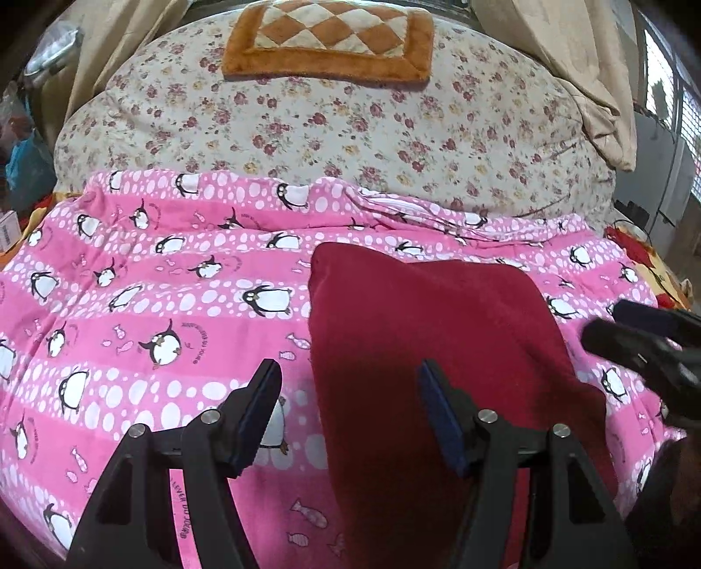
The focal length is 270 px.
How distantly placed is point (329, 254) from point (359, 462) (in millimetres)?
159

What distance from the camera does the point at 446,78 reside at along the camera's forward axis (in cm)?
38.7

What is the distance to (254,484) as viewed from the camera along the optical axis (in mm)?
130

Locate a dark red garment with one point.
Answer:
[433,350]

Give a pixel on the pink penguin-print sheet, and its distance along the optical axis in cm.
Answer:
[145,306], 23.3 cm

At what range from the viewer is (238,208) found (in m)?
0.387

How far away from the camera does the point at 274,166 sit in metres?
0.401

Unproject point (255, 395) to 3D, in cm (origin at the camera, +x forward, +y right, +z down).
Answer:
(8.8, -3.4, 3.6)

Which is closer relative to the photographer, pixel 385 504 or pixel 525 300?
pixel 385 504

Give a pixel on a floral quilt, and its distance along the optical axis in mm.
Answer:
[350,117], 412 mm

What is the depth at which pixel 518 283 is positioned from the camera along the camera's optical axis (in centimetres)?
20.0

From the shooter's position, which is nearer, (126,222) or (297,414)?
(297,414)

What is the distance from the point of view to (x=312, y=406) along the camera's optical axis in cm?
17.9

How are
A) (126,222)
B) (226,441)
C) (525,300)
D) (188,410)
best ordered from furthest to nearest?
(126,222)
(525,300)
(188,410)
(226,441)

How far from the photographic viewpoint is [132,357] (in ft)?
0.597

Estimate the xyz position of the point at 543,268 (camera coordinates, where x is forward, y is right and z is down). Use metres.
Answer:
(0.395, 0.348, -0.045)

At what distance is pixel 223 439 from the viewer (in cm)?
6.6

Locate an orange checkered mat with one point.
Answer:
(329, 39)

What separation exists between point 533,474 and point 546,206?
0.597 meters

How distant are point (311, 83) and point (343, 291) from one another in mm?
428

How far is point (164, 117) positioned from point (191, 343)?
1.615ft
